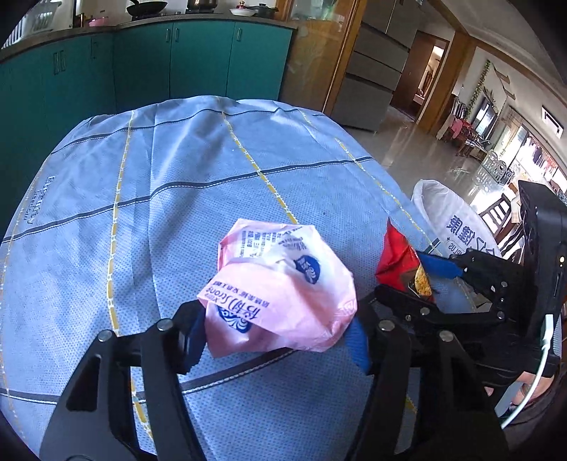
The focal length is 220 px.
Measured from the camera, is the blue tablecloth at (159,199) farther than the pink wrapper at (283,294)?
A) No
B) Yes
B)
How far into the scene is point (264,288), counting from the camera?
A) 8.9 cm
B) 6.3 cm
A)
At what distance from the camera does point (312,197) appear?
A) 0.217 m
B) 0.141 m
A)
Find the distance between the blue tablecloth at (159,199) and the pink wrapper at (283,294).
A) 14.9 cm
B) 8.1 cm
A)
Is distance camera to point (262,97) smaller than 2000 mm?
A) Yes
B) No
A)
